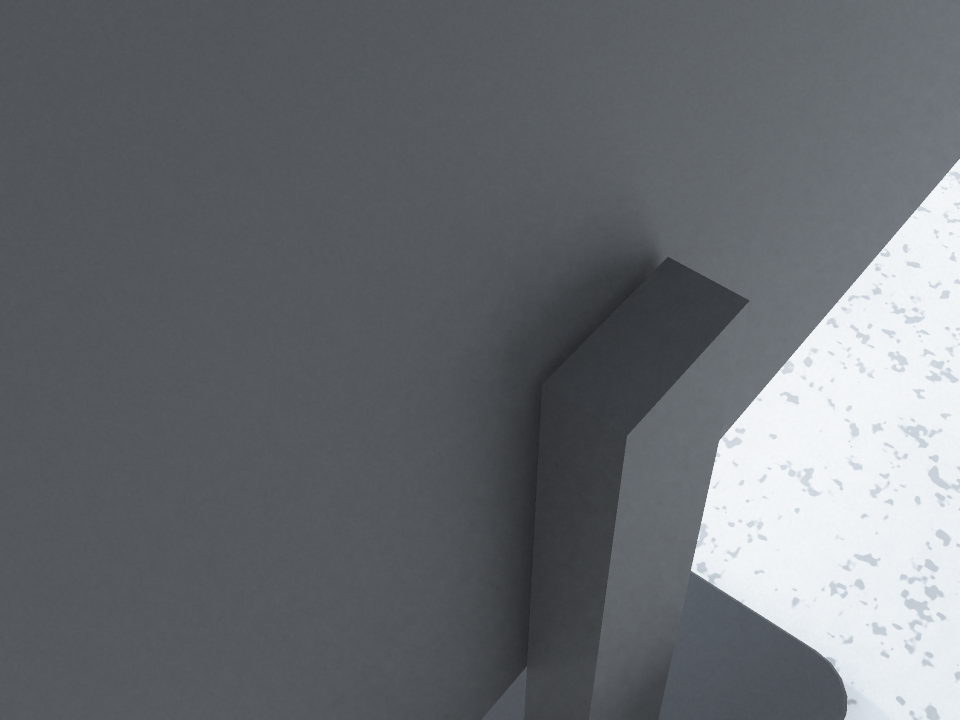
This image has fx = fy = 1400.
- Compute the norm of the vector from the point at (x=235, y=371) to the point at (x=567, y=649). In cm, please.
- 22.1 cm
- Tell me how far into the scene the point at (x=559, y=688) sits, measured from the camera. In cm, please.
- 44.6 cm
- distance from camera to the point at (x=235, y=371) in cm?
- 23.1 cm
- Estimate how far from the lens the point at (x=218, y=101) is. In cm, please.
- 19.4 cm
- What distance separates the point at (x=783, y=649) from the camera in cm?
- 59.5 cm
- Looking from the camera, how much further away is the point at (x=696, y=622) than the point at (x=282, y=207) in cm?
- 38.4 cm
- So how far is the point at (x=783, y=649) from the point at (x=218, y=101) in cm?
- 46.1 cm
